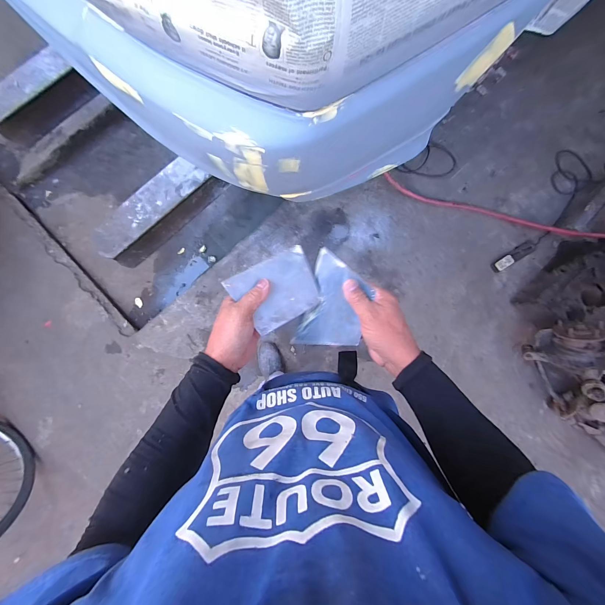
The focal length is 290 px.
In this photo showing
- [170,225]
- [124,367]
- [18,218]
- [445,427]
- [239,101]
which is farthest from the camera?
[18,218]

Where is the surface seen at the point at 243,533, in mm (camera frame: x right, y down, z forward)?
(-37, 144, 180)

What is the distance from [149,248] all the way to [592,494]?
7.177 ft

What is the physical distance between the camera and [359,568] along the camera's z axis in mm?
151

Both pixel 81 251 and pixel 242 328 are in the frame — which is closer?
pixel 242 328

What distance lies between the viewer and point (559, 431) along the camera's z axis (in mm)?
1299

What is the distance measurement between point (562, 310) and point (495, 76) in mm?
902

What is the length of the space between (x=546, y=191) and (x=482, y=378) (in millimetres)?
979

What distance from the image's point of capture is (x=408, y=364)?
0.34 m

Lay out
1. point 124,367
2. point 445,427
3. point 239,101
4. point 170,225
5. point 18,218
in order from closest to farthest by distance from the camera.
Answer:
point 445,427, point 239,101, point 170,225, point 124,367, point 18,218

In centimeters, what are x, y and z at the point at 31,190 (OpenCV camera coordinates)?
(-139.4, -57.3, 148.1)

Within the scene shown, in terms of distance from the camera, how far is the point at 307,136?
0.42 m

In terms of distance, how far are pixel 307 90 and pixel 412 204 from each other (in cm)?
120.1

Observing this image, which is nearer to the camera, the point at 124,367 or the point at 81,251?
the point at 124,367

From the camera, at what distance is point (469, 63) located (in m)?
0.50

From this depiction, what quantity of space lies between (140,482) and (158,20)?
51.5cm

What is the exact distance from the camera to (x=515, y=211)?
1.40m

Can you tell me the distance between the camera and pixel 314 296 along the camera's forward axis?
1.369 feet

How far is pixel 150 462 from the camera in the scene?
1.019 feet

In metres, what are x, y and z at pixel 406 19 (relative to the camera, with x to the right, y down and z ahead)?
(0.120, -0.326, 0.332)

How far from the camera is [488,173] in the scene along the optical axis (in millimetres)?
1449

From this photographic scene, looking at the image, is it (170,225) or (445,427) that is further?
(170,225)

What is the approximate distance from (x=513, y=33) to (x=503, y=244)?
3.504ft
